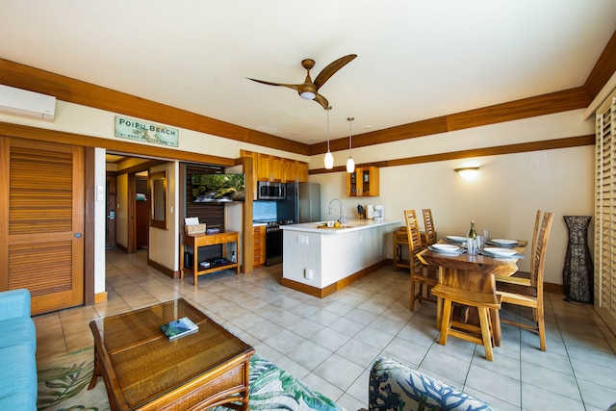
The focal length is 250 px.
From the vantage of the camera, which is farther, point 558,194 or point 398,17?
point 558,194

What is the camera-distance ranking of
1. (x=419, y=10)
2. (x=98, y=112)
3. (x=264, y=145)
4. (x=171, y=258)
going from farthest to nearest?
(x=264, y=145)
(x=171, y=258)
(x=98, y=112)
(x=419, y=10)

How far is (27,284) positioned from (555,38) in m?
6.20

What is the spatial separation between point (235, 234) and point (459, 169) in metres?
4.19

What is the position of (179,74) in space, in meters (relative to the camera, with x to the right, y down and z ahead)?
(-1.56, -1.59, 3.03)

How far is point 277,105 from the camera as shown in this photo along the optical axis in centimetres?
398

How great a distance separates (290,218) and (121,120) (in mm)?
3591

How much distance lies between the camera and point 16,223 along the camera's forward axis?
285 cm

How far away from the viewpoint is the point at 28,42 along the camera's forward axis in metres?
2.43

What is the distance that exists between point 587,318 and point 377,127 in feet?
13.5

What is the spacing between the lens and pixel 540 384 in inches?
72.6

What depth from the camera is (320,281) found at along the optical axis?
137 inches

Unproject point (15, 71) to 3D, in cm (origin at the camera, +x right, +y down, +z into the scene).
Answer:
(-324, -148, 277)

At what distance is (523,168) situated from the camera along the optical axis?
12.7 feet

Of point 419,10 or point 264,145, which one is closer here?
point 419,10

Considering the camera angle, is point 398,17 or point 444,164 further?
point 444,164

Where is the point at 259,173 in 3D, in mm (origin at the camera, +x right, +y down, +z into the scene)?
(-1047, -684, 5383)

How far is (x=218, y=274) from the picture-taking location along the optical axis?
4.66 metres

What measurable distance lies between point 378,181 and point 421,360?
3.83 metres

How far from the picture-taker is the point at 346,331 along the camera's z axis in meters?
2.61

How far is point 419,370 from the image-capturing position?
2018 millimetres

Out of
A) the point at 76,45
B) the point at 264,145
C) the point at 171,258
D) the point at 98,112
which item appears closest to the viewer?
the point at 76,45

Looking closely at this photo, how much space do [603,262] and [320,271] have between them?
3.33 m
